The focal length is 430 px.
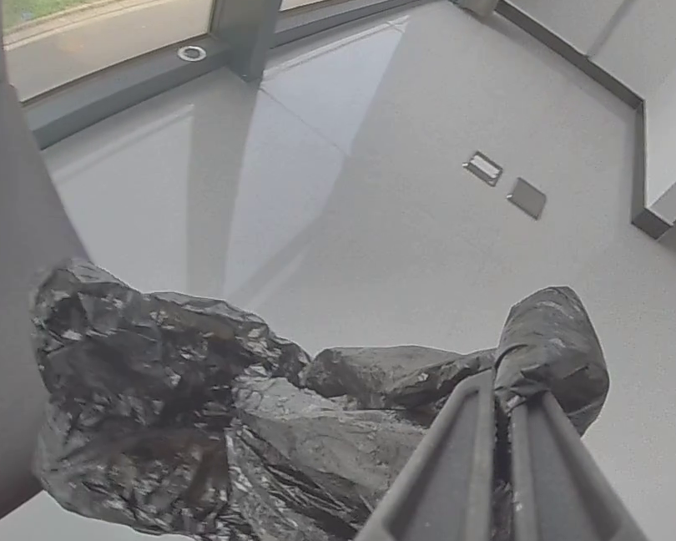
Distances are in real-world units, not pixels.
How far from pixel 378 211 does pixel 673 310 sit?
101.6 cm

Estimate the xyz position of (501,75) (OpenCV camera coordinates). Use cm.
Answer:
(69.0, -84.6, 166.0)

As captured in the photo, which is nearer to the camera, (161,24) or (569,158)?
(161,24)

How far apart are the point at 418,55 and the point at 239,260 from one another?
1141 mm

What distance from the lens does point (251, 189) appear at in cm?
97.6

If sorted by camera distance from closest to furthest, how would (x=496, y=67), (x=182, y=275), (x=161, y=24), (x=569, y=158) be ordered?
(x=182, y=275) < (x=161, y=24) < (x=569, y=158) < (x=496, y=67)

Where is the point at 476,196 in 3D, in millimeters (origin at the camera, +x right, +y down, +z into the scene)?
(388, -203, 1174)

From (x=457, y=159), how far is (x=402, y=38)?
681mm

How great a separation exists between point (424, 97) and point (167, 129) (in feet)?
2.76

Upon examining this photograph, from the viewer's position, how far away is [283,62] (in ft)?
4.08

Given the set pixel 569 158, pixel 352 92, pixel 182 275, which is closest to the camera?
pixel 182 275

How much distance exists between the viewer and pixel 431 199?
3.670 feet

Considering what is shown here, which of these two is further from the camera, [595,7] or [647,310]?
[595,7]

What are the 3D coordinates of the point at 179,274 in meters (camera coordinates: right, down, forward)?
(-0.293, 0.014, 0.829)

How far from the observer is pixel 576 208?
1.28 m

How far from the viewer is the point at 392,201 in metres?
1.08

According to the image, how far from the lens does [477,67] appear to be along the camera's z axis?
5.365 feet

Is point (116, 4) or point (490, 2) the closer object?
point (116, 4)

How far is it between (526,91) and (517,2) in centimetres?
88.2

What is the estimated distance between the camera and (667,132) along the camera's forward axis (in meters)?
1.41

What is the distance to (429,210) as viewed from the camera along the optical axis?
1.09 metres

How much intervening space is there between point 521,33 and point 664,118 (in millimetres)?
1003

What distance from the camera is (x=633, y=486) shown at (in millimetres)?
792
